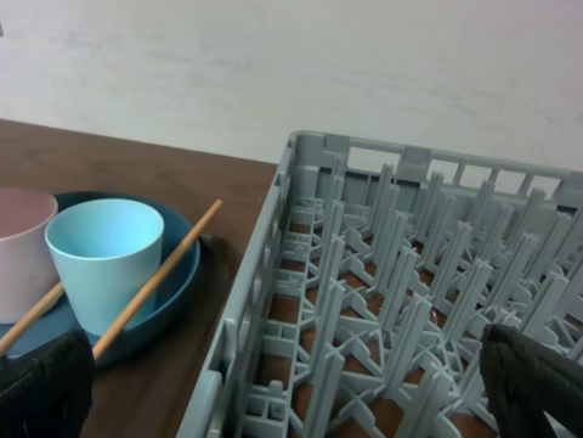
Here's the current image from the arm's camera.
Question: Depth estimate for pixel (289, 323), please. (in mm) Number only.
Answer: 326

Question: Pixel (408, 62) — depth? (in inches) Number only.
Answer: 20.3

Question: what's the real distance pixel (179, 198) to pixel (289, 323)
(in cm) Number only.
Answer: 24.0

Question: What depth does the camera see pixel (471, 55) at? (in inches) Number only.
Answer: 19.7

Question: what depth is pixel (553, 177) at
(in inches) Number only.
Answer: 16.0

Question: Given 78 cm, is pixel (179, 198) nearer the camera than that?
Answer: yes

